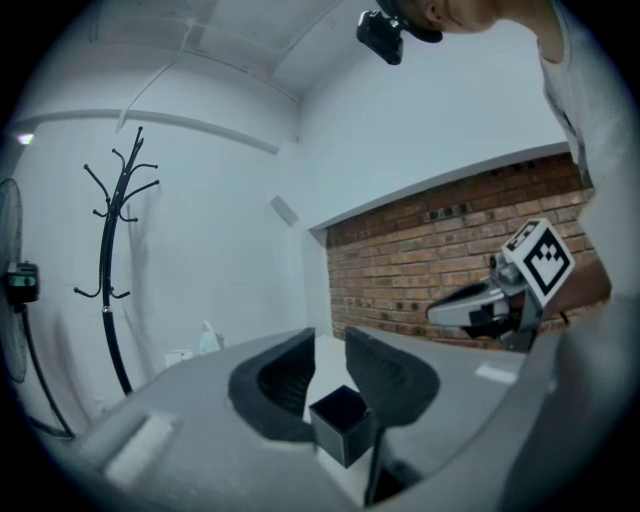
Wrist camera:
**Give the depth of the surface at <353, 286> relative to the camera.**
87.2 centimeters

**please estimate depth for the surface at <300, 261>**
94.2 centimeters

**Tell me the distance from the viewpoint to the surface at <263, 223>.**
92.3 centimeters

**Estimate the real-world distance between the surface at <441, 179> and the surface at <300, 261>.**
83.8 centimeters

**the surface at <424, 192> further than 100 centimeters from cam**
no

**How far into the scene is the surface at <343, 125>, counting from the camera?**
76.5 centimeters

